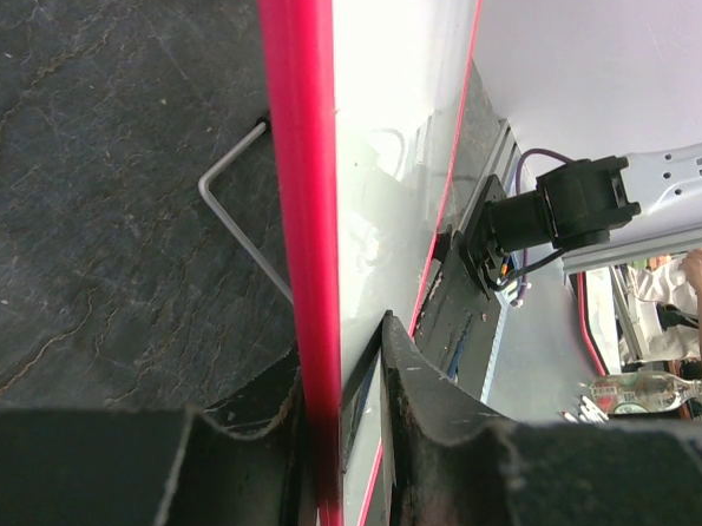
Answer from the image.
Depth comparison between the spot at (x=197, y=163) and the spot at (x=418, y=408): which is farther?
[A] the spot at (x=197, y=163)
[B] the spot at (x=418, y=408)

A

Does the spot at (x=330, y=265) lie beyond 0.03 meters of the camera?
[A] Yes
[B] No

A

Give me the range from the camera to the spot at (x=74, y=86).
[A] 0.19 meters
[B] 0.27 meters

A

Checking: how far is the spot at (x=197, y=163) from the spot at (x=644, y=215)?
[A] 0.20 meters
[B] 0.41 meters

B

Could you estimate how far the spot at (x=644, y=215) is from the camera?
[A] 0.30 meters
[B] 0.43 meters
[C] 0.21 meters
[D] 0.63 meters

B

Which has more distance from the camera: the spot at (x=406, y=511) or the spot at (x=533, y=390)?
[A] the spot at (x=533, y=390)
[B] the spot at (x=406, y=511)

A

